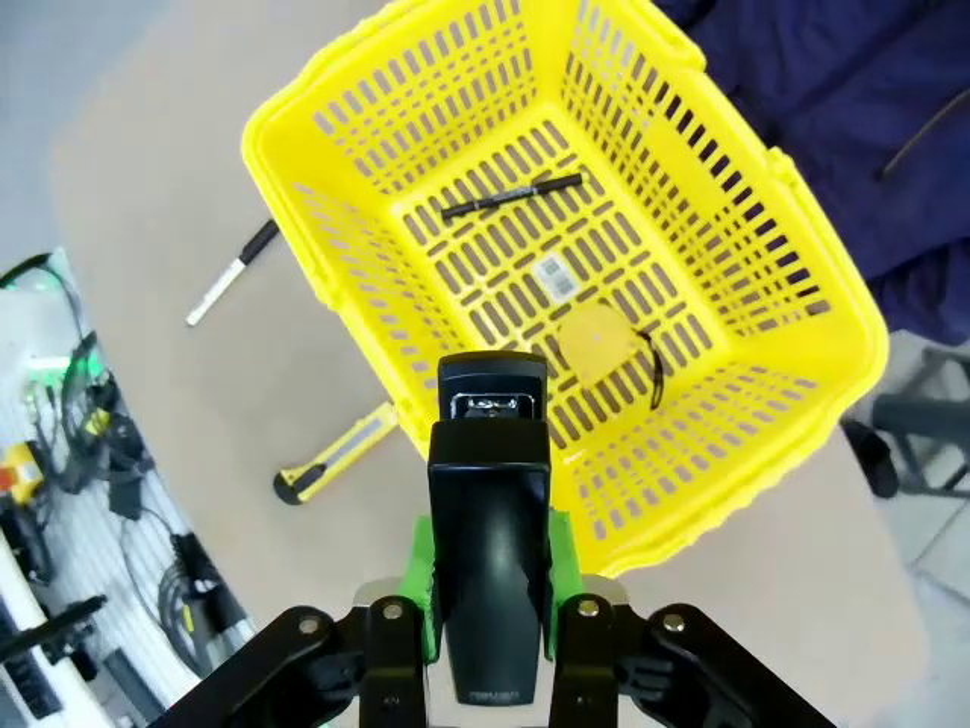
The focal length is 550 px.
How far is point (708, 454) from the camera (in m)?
0.310
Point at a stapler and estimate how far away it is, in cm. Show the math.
Pixel: (488, 501)
Edge pixels: (434, 530), (550, 528)
Size in the image = sqrt((550 - 434)^2 + (530 - 528)^2) = 116 px
Real size: about 2.5 cm
Distance = focal length * real size / size in the image = 550 * 2.5 / 116 = 11.9 cm
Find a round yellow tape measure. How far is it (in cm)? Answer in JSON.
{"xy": [594, 337], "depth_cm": 43.6}
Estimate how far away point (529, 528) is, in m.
0.117
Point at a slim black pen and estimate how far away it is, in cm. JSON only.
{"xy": [513, 194], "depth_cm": 45.2}
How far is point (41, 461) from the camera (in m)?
0.678
